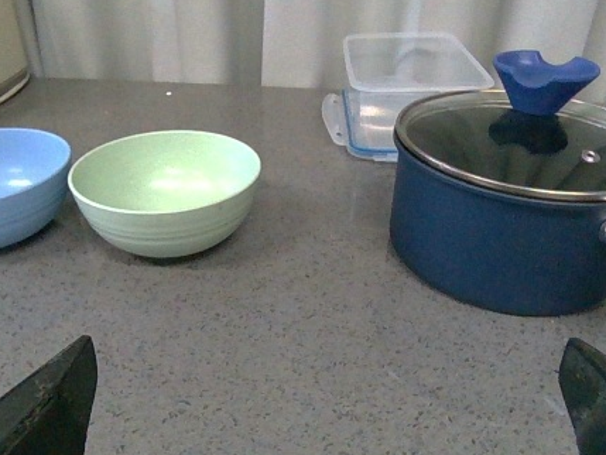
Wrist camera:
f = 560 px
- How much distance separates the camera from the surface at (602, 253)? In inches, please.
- 12.6 inches
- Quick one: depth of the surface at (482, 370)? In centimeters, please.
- 30.5 centimeters
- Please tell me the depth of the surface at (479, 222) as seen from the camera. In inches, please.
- 12.5 inches
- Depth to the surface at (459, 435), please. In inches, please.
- 10.5 inches
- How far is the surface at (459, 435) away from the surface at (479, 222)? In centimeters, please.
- 11.6 centimeters
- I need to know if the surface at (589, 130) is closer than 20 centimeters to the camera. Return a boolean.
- false
